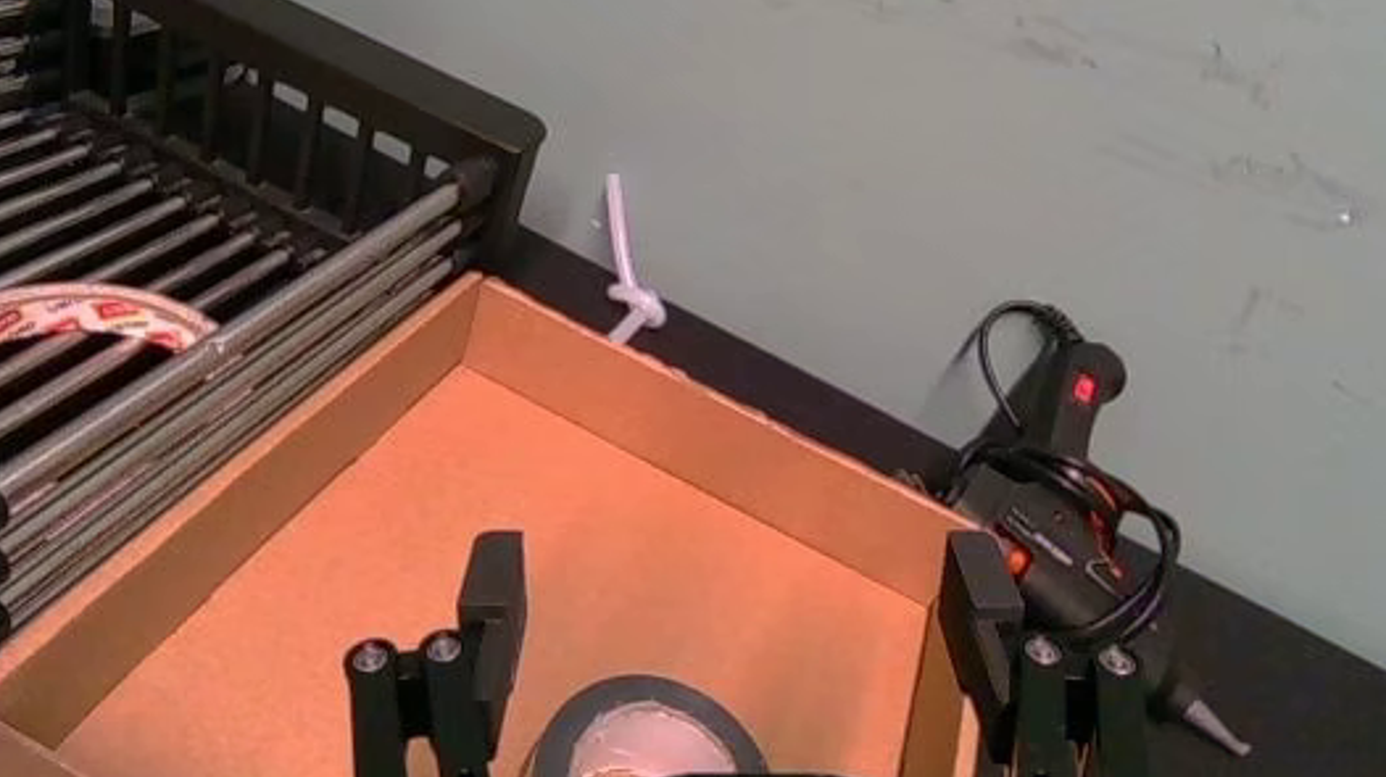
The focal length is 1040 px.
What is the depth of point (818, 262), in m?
0.444
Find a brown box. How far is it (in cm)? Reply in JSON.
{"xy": [156, 725], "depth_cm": 24.3}
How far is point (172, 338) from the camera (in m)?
0.325
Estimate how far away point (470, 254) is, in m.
0.366
